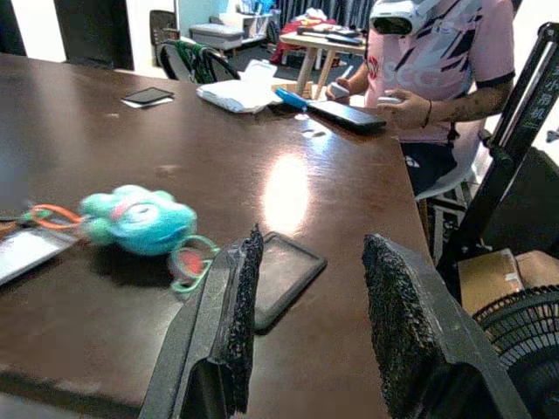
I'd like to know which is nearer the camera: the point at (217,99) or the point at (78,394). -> The point at (78,394)
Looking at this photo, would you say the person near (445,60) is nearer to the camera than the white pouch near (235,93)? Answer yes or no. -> No
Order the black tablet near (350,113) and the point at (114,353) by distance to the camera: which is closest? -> The point at (114,353)
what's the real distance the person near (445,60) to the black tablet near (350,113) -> 0.388 metres
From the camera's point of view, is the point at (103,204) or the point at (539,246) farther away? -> The point at (539,246)
